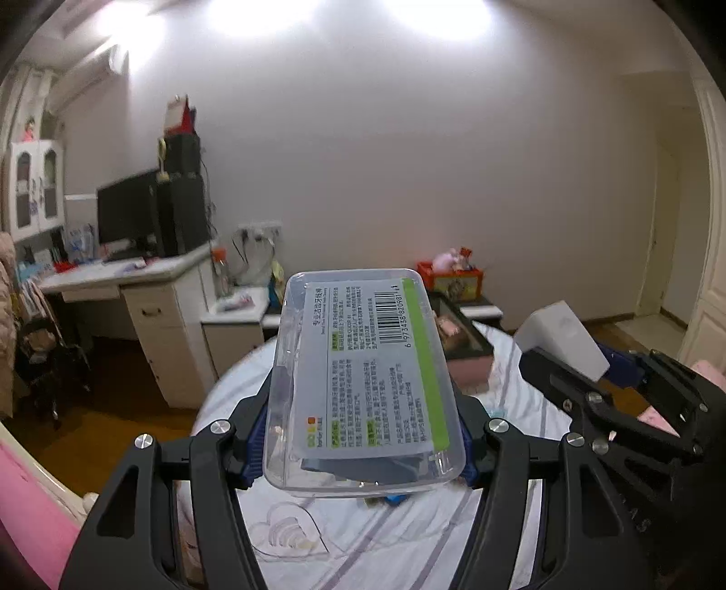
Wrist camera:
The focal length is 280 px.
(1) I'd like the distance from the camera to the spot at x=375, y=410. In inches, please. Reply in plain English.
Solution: From where the picture was taken, the spot at x=375, y=410 is about 3.1 inches away.
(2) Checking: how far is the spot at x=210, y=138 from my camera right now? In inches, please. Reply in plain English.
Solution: Looking through the camera, the spot at x=210, y=138 is about 45.8 inches away.
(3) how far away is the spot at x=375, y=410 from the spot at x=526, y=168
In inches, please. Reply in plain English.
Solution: Measured in 3D, the distance from the spot at x=526, y=168 to the spot at x=375, y=410 is 73.4 inches.
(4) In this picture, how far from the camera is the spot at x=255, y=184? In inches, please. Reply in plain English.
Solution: The distance between the camera and the spot at x=255, y=184 comes out to 50.9 inches.
